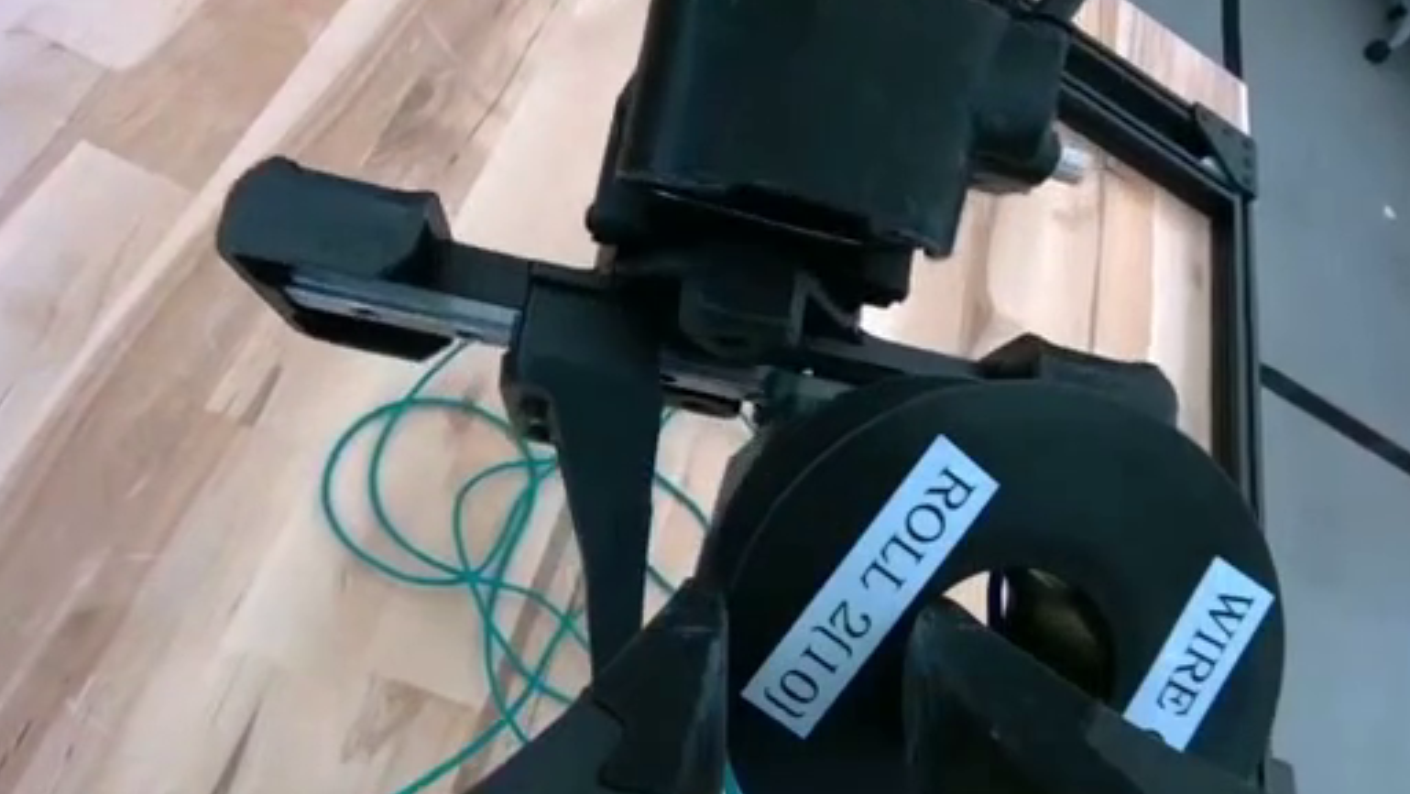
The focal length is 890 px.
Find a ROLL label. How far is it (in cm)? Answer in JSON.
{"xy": [941, 495], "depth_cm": 10.8}
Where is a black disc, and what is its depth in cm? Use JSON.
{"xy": [1114, 512], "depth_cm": 11.0}
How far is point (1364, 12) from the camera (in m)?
2.915
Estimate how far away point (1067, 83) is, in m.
0.604
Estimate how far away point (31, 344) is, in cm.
30.4
